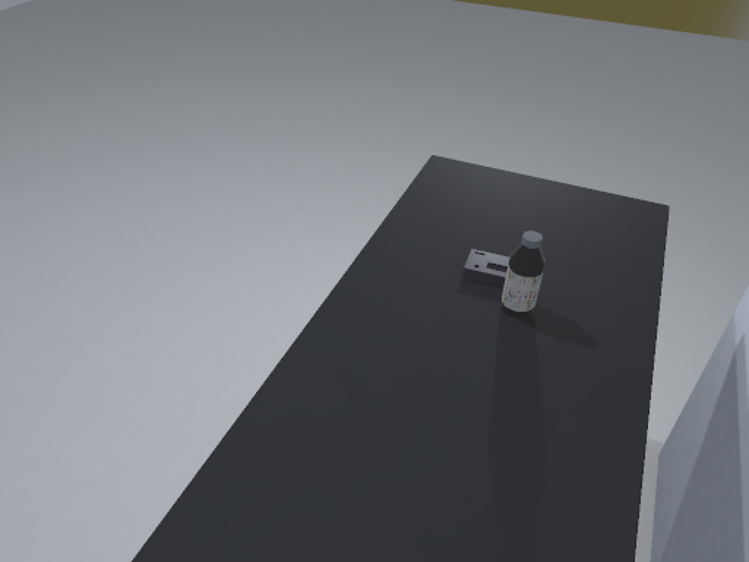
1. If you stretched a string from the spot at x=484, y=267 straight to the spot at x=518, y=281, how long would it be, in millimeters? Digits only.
123
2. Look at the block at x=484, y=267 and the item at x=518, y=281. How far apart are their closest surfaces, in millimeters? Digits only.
20
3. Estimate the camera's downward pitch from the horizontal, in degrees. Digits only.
40
